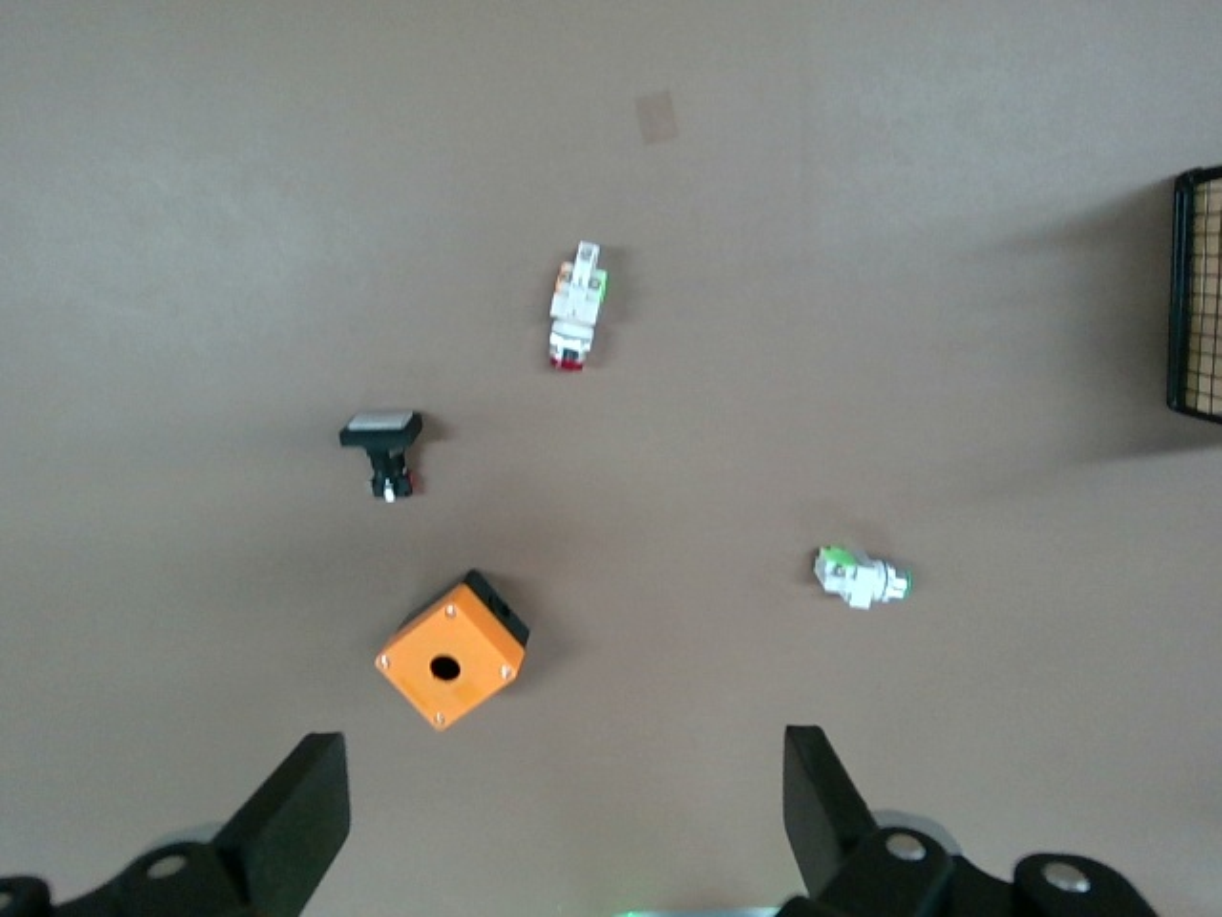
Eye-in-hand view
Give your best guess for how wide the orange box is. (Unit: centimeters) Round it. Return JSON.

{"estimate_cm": 10}

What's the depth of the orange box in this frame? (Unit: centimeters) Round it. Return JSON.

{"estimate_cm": 51}

